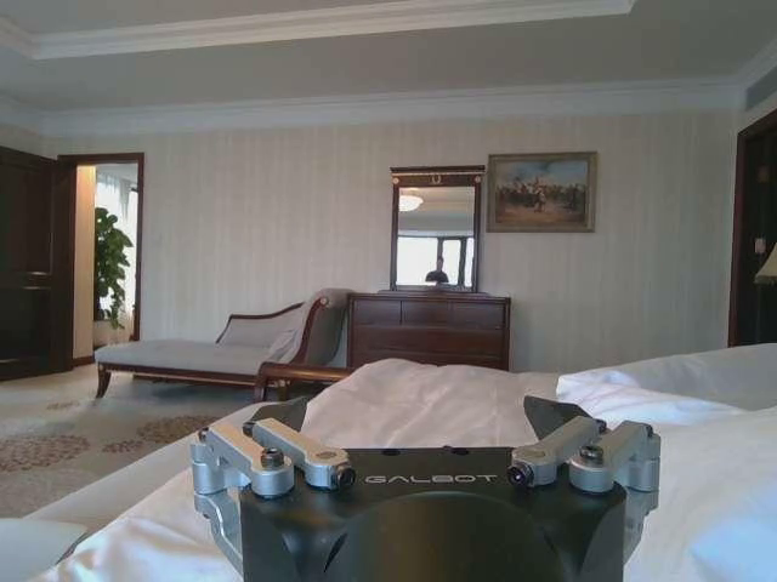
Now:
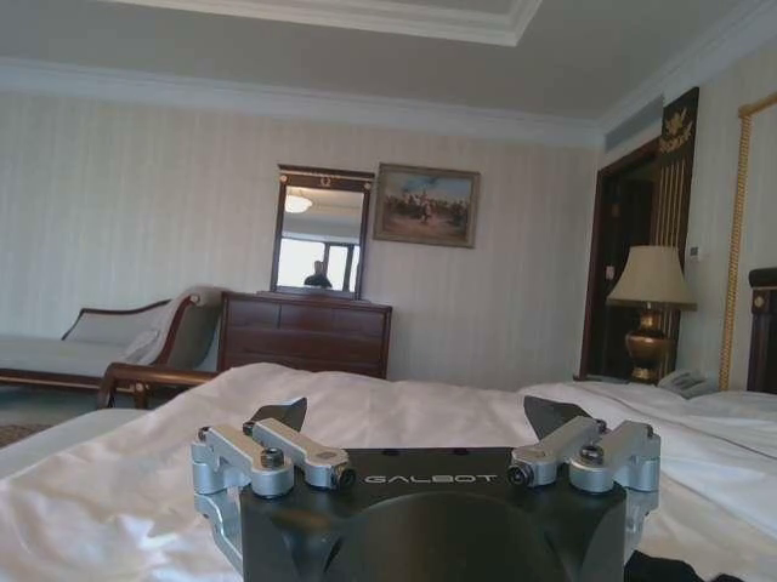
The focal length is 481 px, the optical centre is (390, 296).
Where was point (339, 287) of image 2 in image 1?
[455, 282]
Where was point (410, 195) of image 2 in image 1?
[523, 184]
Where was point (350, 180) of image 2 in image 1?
[460, 175]
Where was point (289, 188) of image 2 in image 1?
[401, 189]
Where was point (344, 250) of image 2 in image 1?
[458, 243]
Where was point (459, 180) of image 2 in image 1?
[574, 162]
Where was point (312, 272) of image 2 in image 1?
[434, 268]
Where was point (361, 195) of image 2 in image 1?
[471, 189]
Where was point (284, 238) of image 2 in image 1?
[401, 237]
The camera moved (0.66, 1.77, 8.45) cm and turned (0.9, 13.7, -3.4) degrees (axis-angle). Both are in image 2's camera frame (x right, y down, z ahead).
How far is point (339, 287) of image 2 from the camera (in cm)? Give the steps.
Match in image 1: (455, 282)
Lens distortion: small
Without the rotation = (455, 282) rotated by (-0.9, -13.7, 3.4) degrees = (340, 290)
Parallax in y = 290 - 287 = 3 px, too small to triangulate
Estimated depth: about 365.4 cm
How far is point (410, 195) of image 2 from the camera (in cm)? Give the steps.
Match in image 1: (523, 184)
Lens distortion: small
Without the rotation = (523, 184) rotated by (-0.9, -13.7, 3.4) degrees = (410, 200)
Parallax in y = 200 - 195 = 5 px, too small to triangulate
Estimated depth: about 370.2 cm
